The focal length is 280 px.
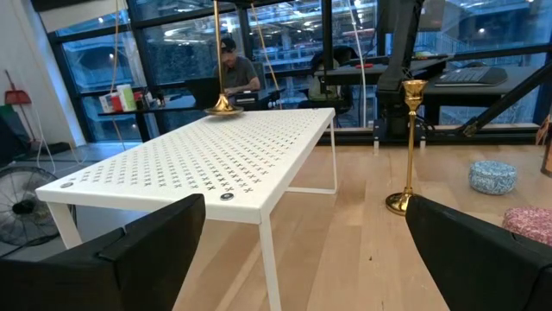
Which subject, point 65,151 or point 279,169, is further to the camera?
point 65,151

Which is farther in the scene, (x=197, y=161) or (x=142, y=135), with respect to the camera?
(x=142, y=135)

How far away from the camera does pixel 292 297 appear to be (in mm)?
302

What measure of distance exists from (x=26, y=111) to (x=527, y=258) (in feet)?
15.489

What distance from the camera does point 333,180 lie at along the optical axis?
0.560m

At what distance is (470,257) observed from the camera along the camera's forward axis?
7.5cm

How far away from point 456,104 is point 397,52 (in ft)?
1.692

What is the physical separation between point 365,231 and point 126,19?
12.962 ft

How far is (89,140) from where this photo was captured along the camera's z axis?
3949 mm

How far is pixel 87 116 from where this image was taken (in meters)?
3.836

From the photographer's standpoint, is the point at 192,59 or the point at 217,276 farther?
the point at 192,59

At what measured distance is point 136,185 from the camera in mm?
241

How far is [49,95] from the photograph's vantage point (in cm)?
348.7

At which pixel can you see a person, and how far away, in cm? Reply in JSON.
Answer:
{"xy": [230, 64], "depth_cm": 282.8}

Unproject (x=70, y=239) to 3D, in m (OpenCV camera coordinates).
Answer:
(-0.198, 0.077, 0.262)

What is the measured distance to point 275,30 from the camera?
3.088 m

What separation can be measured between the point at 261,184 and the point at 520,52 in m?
3.834

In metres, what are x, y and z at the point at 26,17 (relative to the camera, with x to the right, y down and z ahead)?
(-2.958, -1.646, 3.248)
